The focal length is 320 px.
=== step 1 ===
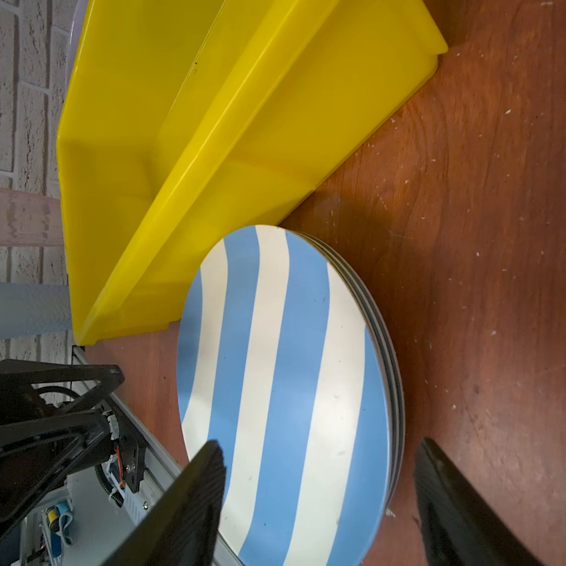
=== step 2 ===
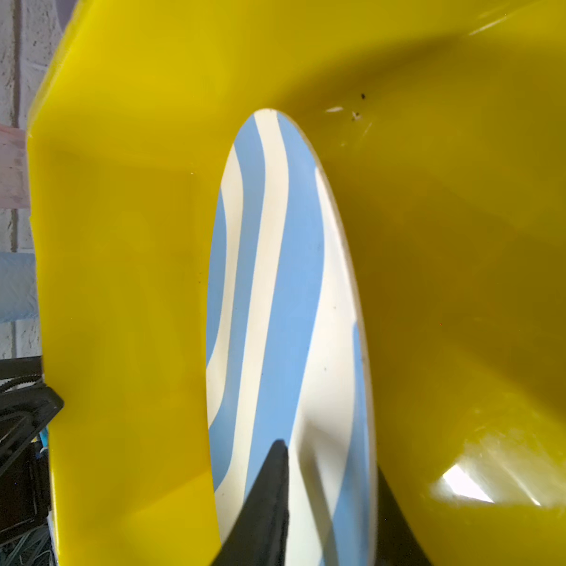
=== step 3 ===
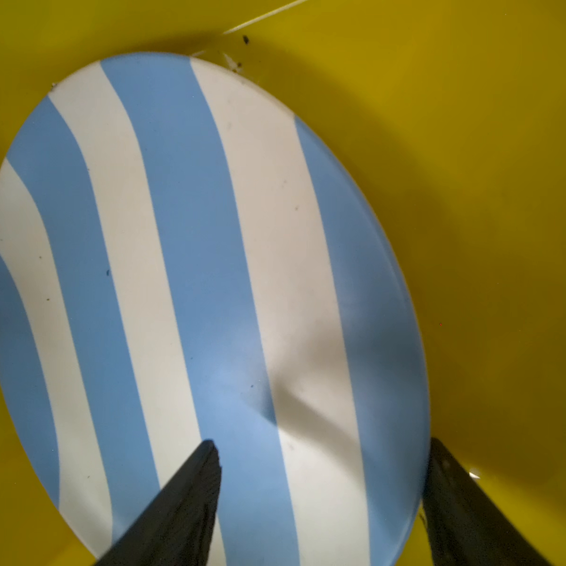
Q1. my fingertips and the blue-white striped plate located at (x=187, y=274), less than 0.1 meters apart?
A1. Yes.

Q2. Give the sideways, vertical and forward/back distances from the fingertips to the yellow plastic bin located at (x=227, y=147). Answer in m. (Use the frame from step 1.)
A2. 0.040 meters to the left / 0.071 meters up / 0.096 meters forward.

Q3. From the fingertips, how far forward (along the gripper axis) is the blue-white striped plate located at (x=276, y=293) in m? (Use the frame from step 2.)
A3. 0.041 meters.

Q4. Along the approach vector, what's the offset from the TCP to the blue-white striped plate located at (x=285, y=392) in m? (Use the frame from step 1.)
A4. 0.081 meters.

